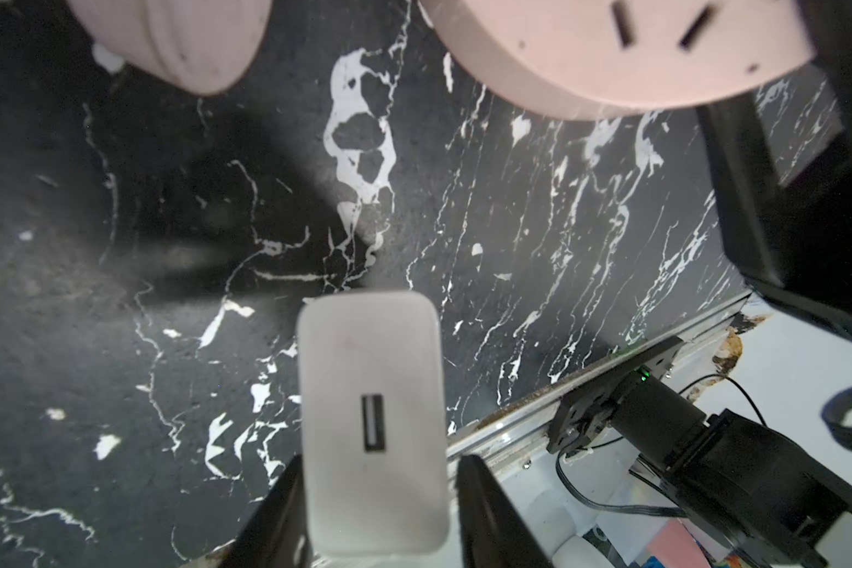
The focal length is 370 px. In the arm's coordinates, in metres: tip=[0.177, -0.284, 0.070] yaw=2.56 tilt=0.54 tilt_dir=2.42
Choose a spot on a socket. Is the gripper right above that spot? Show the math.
Socket: pixel (611, 30)
Going straight down, the gripper lands at: (391, 474)
Gap right in the picture ~ 0.041 m
Gap up in the picture ~ 0.092 m
Picture right, in the arm's axes = (cos(yaw), sin(yaw)) = (cos(2.56), sin(2.56)) = (-0.836, 0.549)
Picture up, in the arm's axes = (-sin(yaw), cos(yaw)) = (-0.549, -0.836)
Move = gap right * picture right + gap up * picture up = 0.041 * (-0.836, 0.549) + 0.092 * (-0.549, -0.836) = (-0.085, -0.054) m
Goal = tip + move = (0.177, -0.284) + (-0.085, -0.054) = (0.092, -0.338) m
Length of the move = sqrt((-0.085)**2 + (-0.054)**2) = 0.101 m
Lined up (within 0.02 m)? 0.101 >= 0.02, so no
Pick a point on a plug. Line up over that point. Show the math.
Plug: pixel (371, 401)
Going straight down, the gripper lands at: (391, 474)
Gap right in the picture ~ -0.005 m
Gap up in the picture ~ 0.027 m
Picture right, in the arm's axes = (cos(yaw), sin(yaw)) = (cos(2.56), sin(2.56)) = (-0.836, 0.549)
Picture up, in the arm's axes = (-sin(yaw), cos(yaw)) = (-0.549, -0.836)
Move = gap right * picture right + gap up * picture up = -0.005 * (-0.836, 0.549) + 0.027 * (-0.549, -0.836) = (-0.011, -0.025) m
Goal = tip + move = (0.177, -0.284) + (-0.011, -0.025) = (0.166, -0.309) m
Length of the move = sqrt((-0.011)**2 + (-0.025)**2) = 0.027 m
Lined up to begin with (within 0.02 m)? 0.027 >= 0.02, so no
